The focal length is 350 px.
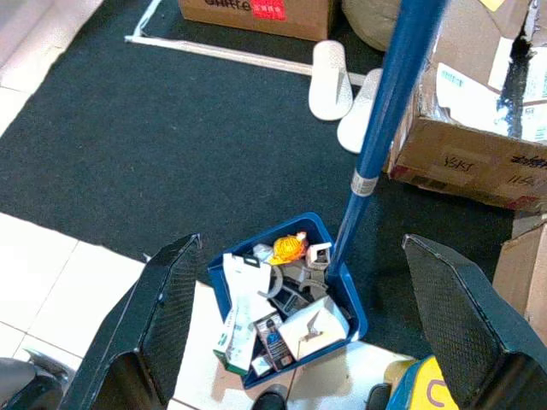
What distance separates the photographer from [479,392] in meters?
0.073

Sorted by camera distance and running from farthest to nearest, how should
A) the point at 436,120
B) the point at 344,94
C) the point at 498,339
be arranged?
the point at 344,94 → the point at 436,120 → the point at 498,339

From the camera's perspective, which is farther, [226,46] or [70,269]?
[226,46]

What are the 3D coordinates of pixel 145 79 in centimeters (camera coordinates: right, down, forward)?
(-37.2, -34.7, 100.0)

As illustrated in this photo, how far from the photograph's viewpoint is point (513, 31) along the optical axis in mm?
609

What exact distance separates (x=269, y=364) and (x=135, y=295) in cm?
62.6

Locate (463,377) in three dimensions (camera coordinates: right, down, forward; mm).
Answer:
(42, 39, 77)

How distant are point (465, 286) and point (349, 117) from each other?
0.841 metres

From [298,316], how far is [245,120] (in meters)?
0.514

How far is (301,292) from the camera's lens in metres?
0.683

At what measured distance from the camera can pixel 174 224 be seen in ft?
2.663

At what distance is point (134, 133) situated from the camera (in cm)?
92.5

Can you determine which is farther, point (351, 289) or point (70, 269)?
point (70, 269)

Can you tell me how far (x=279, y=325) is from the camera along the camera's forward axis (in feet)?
2.115

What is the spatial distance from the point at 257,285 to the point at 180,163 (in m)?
0.384

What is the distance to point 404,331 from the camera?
0.679 meters

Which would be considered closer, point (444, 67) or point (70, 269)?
point (444, 67)

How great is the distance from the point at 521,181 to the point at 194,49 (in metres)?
0.890

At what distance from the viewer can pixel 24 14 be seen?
1.175 m

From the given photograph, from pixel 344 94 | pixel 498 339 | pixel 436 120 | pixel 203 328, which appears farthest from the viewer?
pixel 344 94

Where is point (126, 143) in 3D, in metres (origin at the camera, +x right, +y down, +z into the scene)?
(-0.390, -0.149, 0.916)

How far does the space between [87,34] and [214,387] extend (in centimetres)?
110.0

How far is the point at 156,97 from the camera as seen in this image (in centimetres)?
96.8
